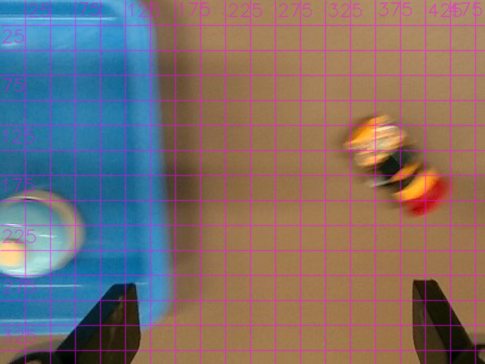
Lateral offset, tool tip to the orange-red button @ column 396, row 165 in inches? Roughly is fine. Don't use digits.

three inches to the right

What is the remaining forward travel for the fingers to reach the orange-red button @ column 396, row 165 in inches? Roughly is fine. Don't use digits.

seven inches

